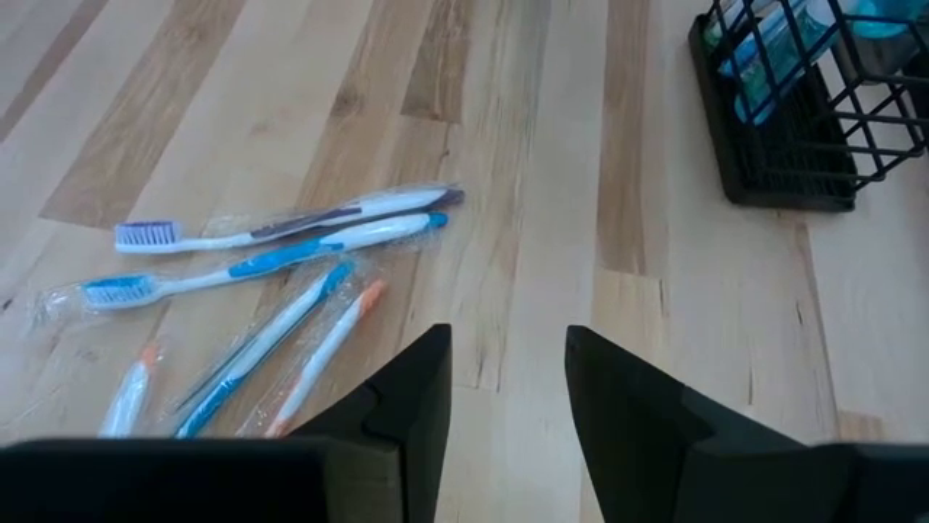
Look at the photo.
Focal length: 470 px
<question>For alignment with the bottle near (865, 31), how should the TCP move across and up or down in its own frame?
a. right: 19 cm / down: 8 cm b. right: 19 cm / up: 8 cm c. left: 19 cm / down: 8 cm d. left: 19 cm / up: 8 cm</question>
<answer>b</answer>
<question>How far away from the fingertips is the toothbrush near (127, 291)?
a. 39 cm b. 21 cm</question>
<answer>b</answer>
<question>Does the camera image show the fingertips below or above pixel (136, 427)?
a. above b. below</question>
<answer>a</answer>
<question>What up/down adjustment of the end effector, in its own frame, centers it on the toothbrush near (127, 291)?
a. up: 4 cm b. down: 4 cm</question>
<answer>b</answer>
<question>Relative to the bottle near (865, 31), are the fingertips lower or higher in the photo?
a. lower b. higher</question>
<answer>a</answer>
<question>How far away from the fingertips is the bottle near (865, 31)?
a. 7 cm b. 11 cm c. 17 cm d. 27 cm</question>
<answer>d</answer>
